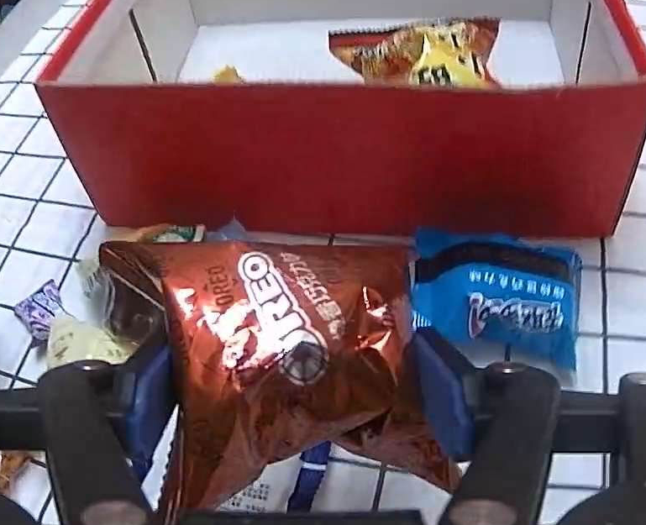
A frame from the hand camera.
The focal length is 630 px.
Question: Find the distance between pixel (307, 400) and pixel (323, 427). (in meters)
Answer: 0.008 m

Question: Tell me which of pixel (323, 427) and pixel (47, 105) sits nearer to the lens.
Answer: pixel (323, 427)

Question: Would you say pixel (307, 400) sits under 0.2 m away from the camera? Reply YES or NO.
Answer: YES

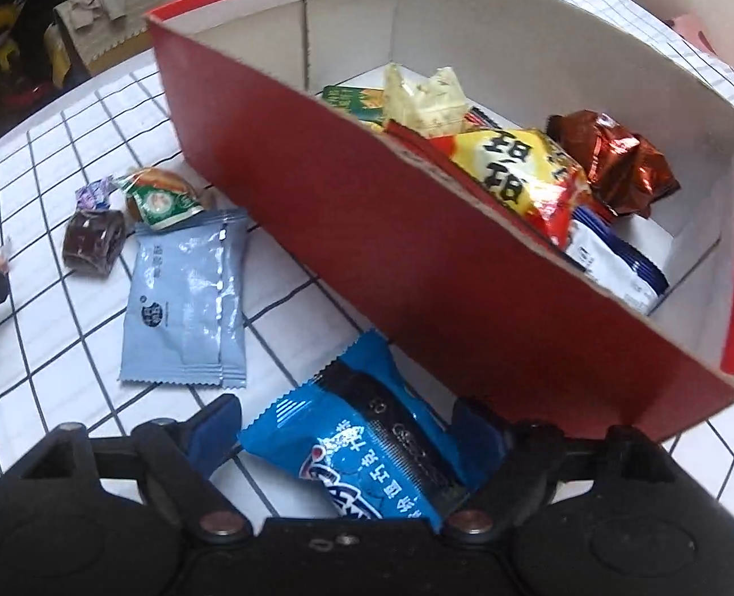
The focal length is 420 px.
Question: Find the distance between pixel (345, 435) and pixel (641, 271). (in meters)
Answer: 0.166 m

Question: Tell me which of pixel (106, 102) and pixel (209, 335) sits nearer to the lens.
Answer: pixel (209, 335)

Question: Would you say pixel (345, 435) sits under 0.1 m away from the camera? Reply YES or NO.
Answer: NO

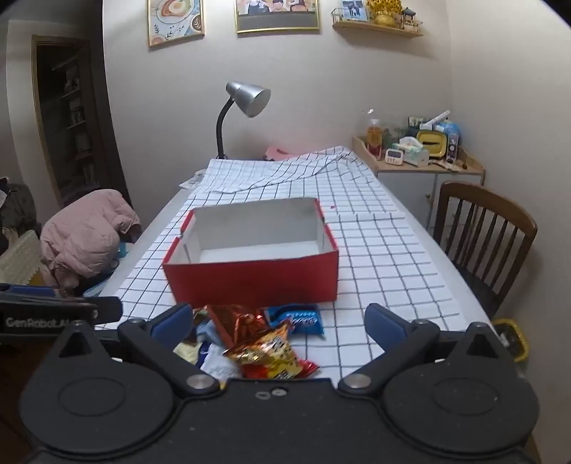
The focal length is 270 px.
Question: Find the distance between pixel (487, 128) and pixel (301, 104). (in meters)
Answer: 0.935 m

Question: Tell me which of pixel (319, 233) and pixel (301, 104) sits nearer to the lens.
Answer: pixel (319, 233)

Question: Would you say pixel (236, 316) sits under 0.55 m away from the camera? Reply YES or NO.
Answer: YES

